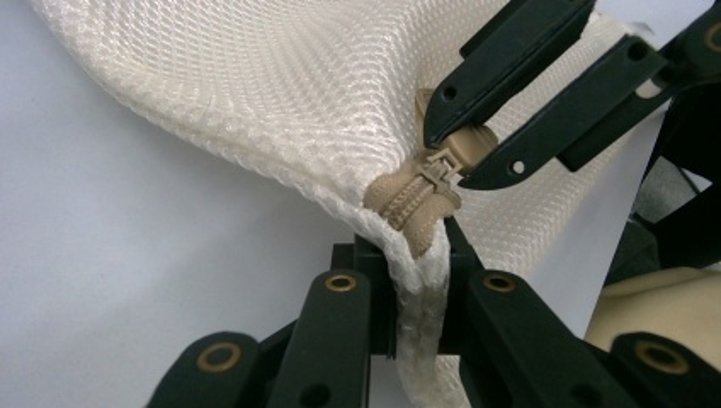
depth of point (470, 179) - 7.5cm.
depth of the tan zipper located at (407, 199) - 7.2cm.
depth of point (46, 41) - 11.6cm.
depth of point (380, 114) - 8.2cm.
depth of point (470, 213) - 13.4cm.
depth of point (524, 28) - 6.9cm.
